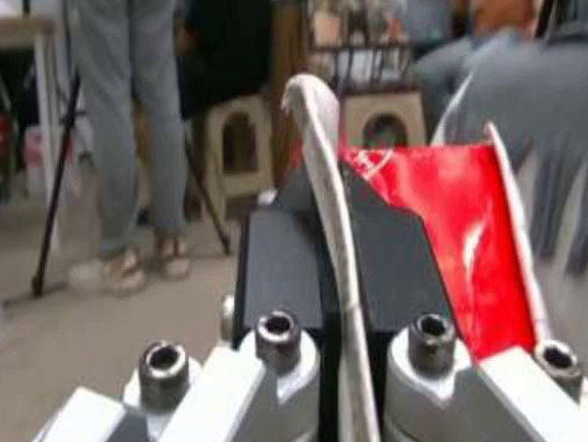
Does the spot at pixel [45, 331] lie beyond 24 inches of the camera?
yes
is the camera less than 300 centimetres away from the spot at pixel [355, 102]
yes
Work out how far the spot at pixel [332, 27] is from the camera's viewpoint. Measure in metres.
1.894 metres
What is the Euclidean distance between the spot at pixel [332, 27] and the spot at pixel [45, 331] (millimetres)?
1129 millimetres
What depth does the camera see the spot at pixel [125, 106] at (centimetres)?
166.5 centimetres
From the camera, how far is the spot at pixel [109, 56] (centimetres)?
161.0 centimetres
